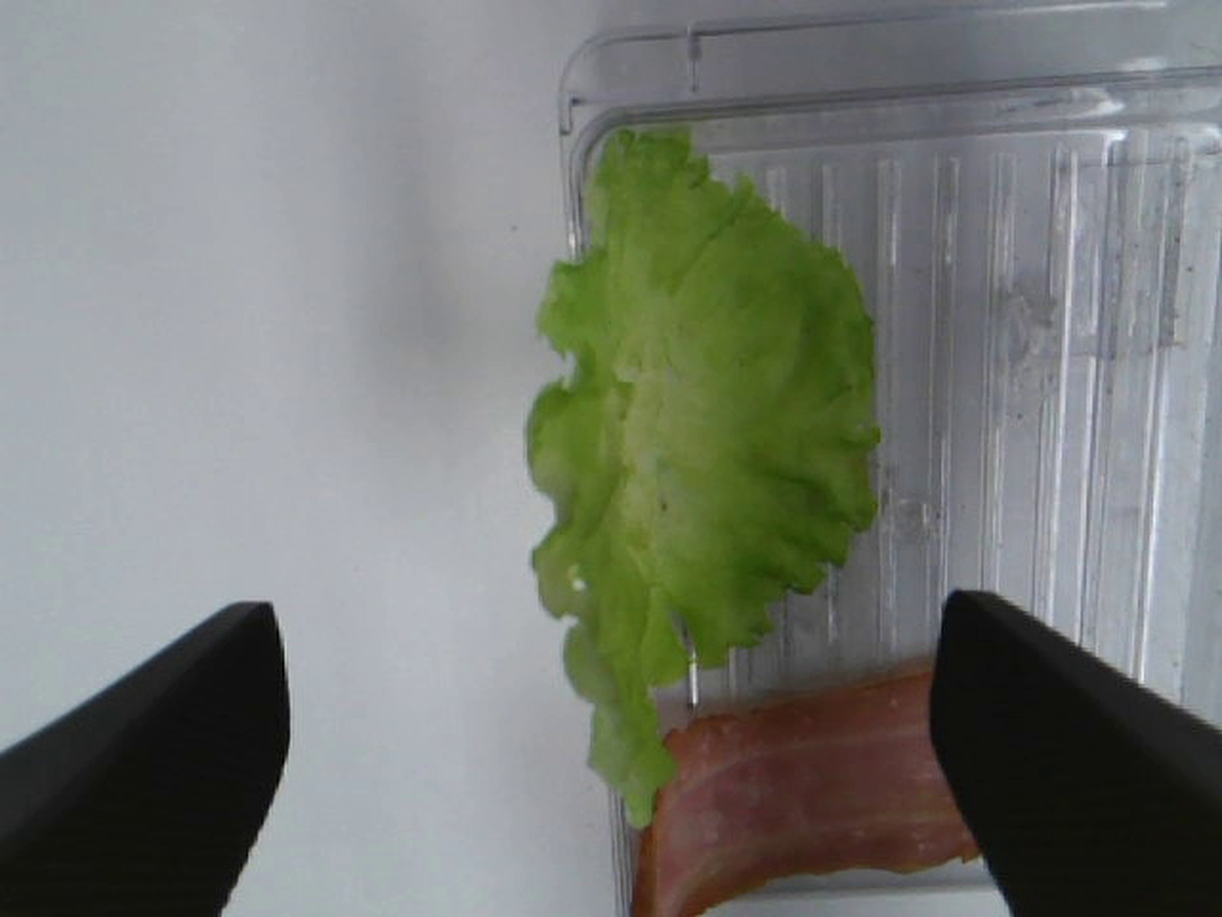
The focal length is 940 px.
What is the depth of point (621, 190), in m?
0.151
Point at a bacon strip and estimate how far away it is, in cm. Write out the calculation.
Pixel: (825, 782)
Opposite edges: (768, 707), (802, 871)
Span in the image = sqrt((802 - 768)**2 + (871 - 707)**2) = 167 px
Physical span ~ 4.0 cm
Depth = focal length * physical span / span in the image = 940 * 4.0 / 167 = 22.5 cm
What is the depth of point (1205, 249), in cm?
19.1
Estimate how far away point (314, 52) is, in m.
0.186
